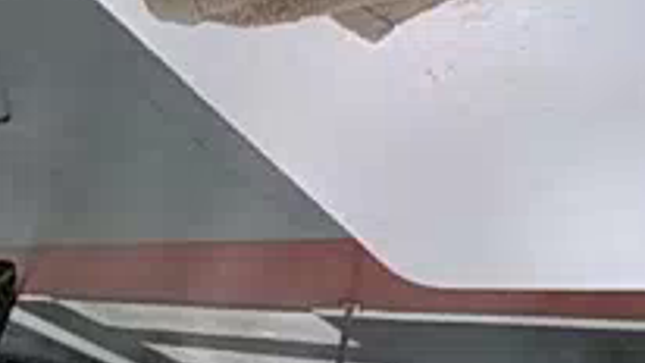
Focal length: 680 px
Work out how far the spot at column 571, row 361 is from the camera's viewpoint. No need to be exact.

3.50m.

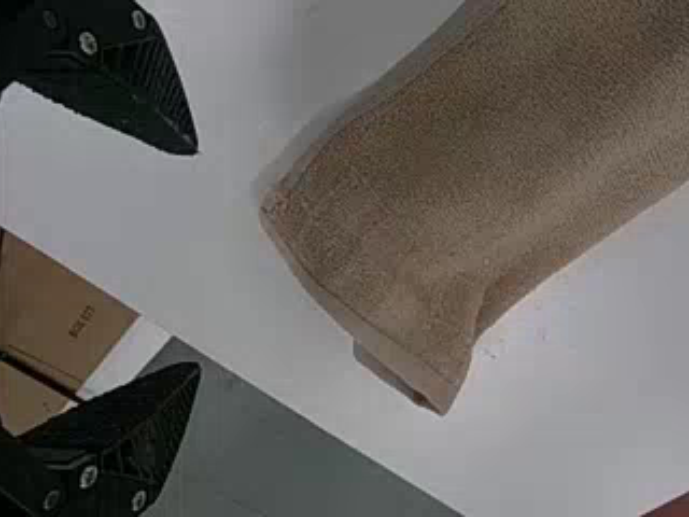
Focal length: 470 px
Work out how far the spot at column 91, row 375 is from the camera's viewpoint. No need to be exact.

1.25m.

